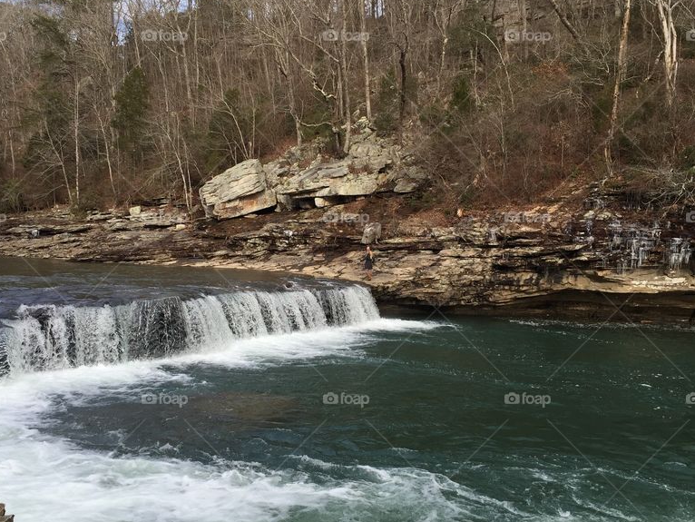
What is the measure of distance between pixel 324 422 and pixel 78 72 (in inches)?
1608

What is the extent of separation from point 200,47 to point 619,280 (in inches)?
1317

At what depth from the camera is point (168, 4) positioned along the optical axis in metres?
37.6

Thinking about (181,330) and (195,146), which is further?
(195,146)

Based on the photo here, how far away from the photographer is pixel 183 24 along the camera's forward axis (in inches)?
1568

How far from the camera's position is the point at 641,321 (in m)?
19.5

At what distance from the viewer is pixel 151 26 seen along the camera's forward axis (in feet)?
126

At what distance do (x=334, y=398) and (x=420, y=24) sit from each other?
3022 cm

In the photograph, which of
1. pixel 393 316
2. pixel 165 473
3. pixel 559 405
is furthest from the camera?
pixel 393 316

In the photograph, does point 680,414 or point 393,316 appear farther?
point 393,316

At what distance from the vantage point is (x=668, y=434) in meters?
9.61

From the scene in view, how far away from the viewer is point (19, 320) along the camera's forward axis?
1251 cm

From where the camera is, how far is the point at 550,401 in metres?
11.3

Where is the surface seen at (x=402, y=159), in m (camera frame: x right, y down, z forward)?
(2.56, -4.75, 26.57)

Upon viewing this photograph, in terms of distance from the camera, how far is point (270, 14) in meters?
31.2

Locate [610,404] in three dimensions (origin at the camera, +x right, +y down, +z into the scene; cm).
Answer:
(515, 282, 1118)

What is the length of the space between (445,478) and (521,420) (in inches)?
118

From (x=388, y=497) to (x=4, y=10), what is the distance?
2018 inches

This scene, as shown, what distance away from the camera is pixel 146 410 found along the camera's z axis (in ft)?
33.4

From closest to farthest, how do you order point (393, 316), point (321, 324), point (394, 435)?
point (394, 435) < point (321, 324) < point (393, 316)

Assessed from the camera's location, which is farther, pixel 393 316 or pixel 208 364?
pixel 393 316

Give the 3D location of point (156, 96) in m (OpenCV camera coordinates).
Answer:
(-13.08, -11.23, 38.36)

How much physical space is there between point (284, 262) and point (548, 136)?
1278 centimetres
